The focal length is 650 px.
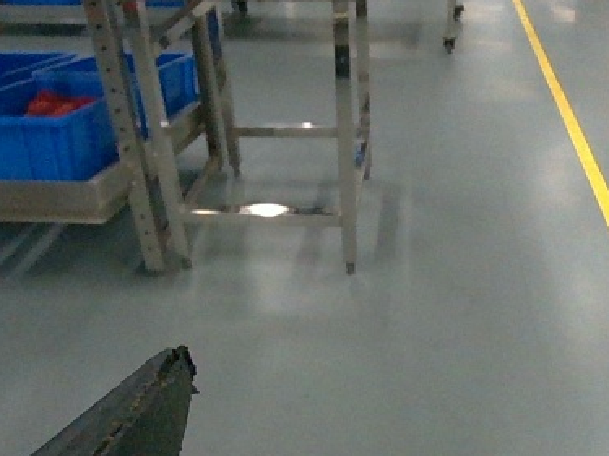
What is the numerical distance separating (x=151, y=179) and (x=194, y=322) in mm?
388

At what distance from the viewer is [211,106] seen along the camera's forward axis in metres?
2.22

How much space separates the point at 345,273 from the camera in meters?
1.81

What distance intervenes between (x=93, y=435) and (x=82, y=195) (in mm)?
1582

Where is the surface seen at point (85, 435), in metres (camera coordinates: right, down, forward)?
(-0.026, 0.025, 0.082)

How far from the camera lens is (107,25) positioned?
4.872ft

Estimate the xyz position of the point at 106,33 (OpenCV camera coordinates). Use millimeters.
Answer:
(-429, -428, 1493)

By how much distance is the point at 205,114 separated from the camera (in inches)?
88.60

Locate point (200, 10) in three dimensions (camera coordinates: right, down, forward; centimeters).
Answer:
(-28.9, -61.7, 189.4)

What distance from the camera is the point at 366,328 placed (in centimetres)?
160.4

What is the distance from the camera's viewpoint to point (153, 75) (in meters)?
1.58

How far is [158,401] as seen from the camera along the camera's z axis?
8.9cm

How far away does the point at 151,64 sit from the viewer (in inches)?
61.82

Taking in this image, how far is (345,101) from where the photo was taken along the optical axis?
152.2cm
